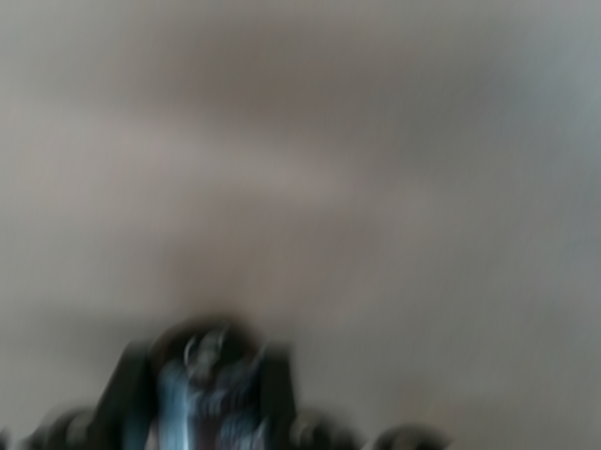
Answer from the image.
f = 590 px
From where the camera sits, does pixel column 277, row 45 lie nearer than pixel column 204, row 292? yep
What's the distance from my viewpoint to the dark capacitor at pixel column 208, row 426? 0.143 m
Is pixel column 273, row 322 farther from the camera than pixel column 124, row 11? yep
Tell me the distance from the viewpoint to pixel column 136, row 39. 0.142 m
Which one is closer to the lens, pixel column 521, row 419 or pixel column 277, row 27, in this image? pixel column 277, row 27
